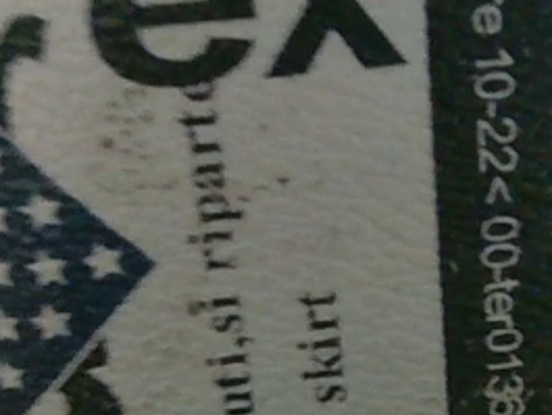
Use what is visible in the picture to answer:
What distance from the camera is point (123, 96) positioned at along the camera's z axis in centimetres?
6.3

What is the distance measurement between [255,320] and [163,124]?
17 millimetres

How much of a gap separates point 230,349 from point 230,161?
0.051 ft

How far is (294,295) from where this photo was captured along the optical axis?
2.59 inches

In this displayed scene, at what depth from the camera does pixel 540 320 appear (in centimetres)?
6.4

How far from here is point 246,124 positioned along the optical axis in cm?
6.3

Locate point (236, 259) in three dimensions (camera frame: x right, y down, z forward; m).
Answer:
(-0.003, 0.004, 0.065)

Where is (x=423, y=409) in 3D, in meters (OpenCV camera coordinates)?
(0.012, 0.016, 0.067)

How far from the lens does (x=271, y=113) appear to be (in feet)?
0.207

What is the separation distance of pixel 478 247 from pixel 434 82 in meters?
0.013

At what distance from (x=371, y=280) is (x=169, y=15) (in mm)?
26

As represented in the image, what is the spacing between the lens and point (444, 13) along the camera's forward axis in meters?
0.060

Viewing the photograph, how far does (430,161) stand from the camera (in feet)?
0.206

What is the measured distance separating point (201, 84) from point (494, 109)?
0.073ft

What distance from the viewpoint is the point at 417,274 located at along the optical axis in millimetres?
65

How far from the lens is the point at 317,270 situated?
0.214ft

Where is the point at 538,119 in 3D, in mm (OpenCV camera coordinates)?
(19, -6, 61)
